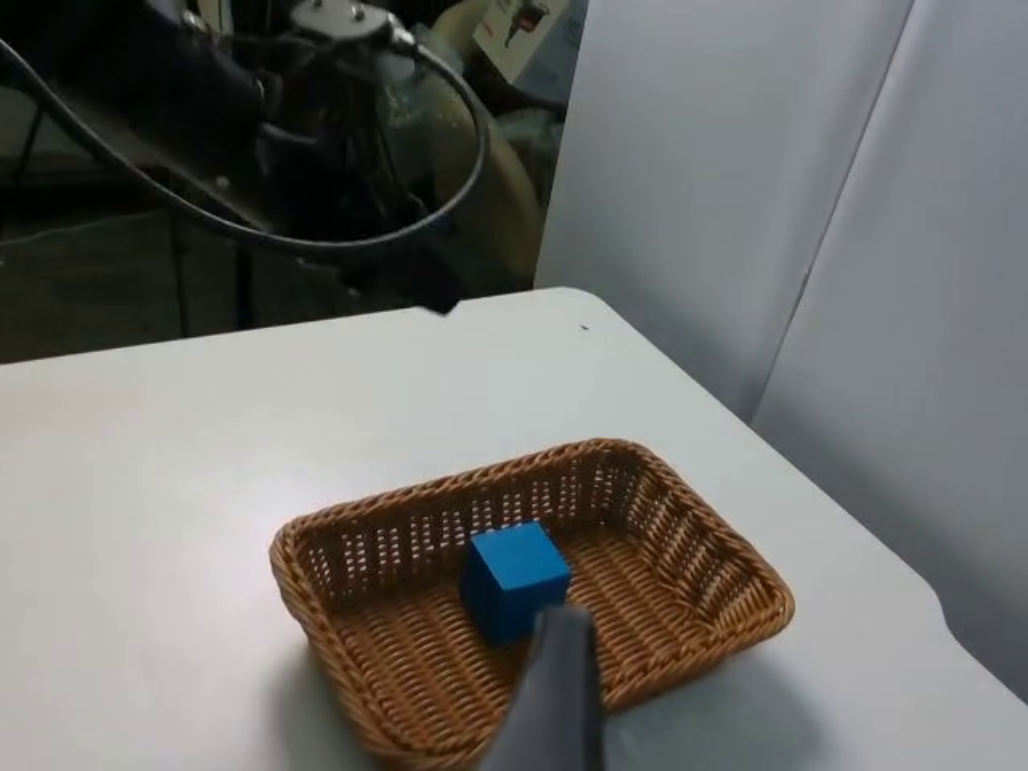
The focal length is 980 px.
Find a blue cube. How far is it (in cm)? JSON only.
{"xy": [516, 580], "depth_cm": 59.7}
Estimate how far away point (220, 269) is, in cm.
242.6
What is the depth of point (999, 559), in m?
0.761
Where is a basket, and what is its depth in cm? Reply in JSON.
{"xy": [675, 554], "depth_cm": 70.1}
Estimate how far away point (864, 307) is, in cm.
82.9
